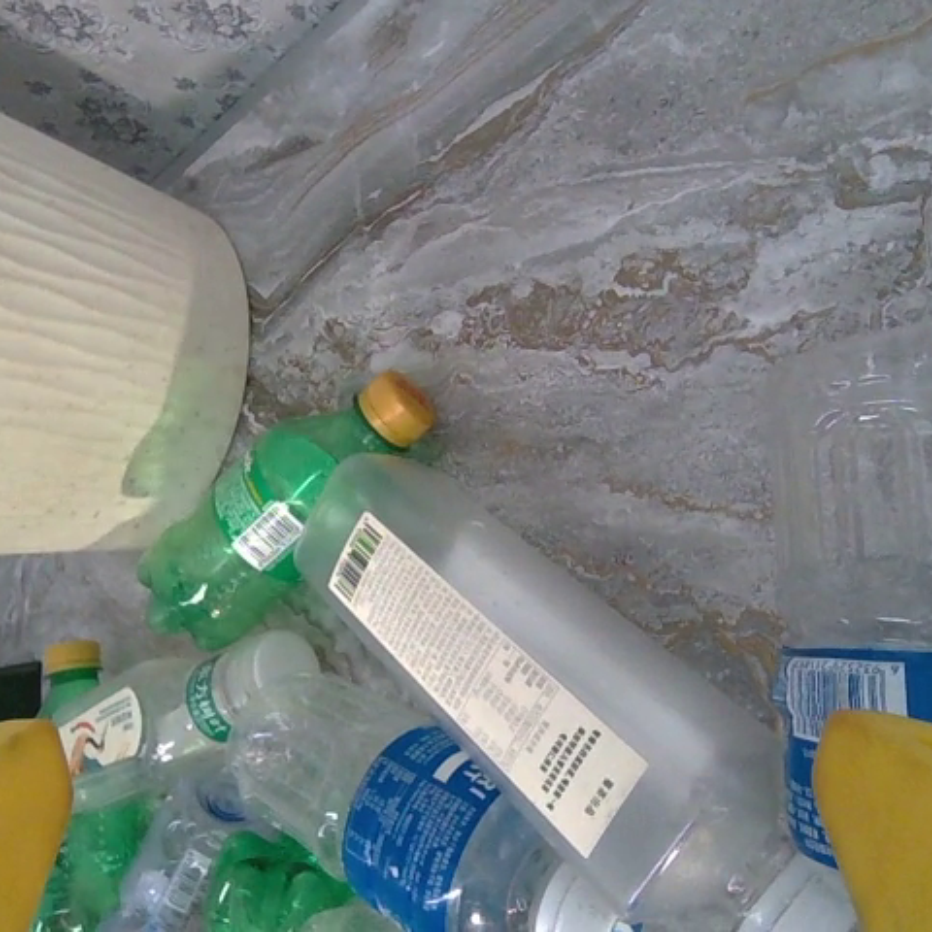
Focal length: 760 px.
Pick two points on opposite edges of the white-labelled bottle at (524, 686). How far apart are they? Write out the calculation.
True span ≈ 18.2 cm
Edges: (311, 515), (768, 881)
Span in pixels = sqrt((768 - 311)^2 + (881 - 515)^2) = 585 px
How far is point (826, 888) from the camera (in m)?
0.179
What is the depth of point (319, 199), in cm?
39.6
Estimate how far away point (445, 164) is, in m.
0.340
